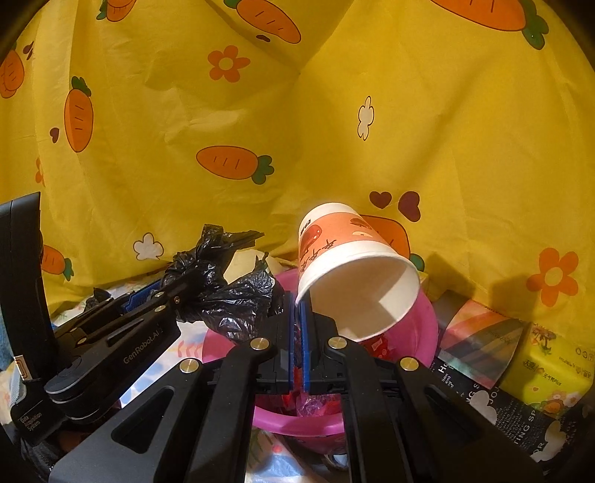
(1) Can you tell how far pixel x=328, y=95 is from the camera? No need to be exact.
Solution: about 36 cm
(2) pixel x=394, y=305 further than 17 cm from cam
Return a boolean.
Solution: false
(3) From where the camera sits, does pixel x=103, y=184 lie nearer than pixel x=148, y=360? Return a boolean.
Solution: false
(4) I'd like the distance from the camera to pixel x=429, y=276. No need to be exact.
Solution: about 34 cm
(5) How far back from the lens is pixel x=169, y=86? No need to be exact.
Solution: about 35 cm
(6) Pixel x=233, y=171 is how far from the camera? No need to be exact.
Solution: about 48 cm
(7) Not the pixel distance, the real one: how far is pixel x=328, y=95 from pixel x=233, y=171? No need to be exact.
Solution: about 26 cm
